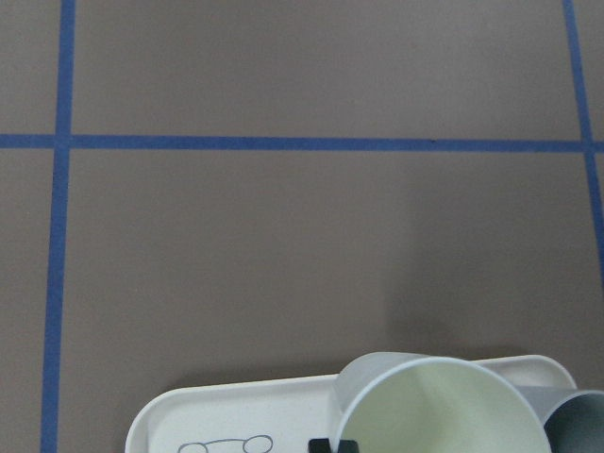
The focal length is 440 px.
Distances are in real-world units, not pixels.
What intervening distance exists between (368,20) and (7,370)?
0.357 m

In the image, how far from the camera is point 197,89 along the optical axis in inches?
12.65

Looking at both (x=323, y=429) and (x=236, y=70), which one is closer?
(x=323, y=429)

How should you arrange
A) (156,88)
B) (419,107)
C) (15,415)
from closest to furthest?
(15,415) → (156,88) → (419,107)

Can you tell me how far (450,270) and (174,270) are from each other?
0.199m

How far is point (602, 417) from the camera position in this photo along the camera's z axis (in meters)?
0.260

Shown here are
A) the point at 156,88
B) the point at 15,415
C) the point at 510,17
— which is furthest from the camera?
the point at 510,17

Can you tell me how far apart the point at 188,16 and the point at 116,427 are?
29.2 cm

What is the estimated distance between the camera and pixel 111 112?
310 millimetres

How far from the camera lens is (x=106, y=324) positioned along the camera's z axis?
11.33 inches

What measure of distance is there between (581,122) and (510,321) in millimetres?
178

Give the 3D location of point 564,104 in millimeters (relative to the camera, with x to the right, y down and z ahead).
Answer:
(217, -103, 361)

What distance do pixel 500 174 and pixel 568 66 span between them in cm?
11.8

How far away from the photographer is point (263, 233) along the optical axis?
0.311m

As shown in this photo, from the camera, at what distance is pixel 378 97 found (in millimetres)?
340

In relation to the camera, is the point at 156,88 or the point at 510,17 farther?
the point at 510,17

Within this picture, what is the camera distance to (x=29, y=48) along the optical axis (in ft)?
1.014

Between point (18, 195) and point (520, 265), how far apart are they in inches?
14.24

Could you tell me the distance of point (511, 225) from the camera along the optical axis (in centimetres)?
33.8

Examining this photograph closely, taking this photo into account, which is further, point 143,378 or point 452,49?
point 452,49

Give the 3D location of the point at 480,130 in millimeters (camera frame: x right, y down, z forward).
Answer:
(141, -78, 347)

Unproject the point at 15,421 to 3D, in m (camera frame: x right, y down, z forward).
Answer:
(-0.179, 0.120, 0.272)

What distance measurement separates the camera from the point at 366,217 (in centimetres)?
32.4
